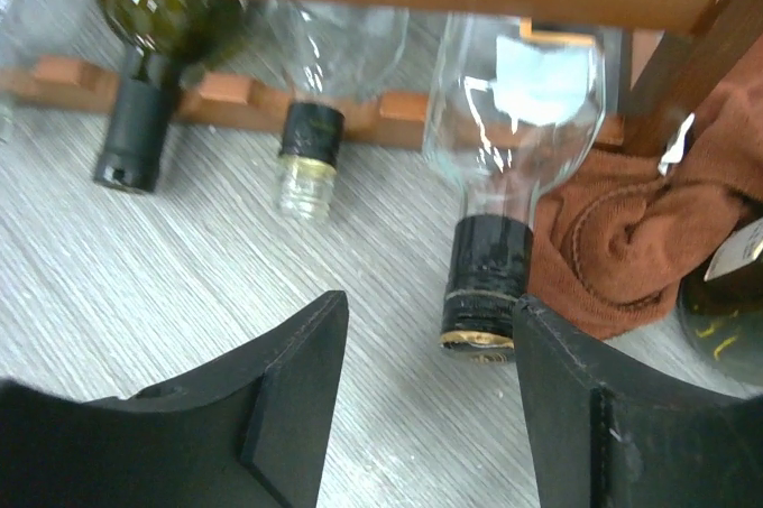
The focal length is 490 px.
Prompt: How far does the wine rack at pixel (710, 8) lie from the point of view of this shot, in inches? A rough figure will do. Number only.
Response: 6

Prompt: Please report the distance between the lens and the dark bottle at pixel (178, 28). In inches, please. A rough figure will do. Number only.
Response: 10

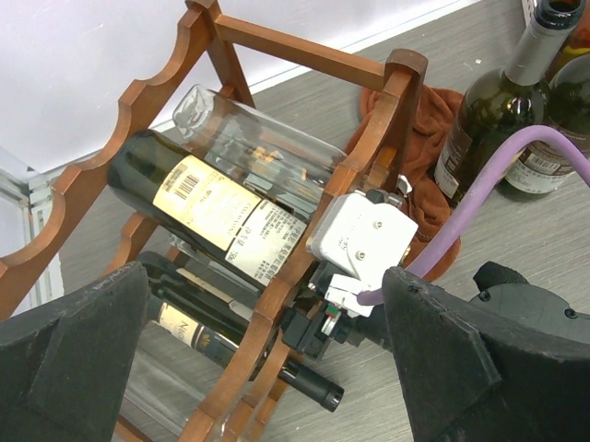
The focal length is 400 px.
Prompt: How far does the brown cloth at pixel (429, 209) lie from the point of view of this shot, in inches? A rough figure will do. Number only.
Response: 19

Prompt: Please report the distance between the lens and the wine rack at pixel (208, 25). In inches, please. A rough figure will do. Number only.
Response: 15

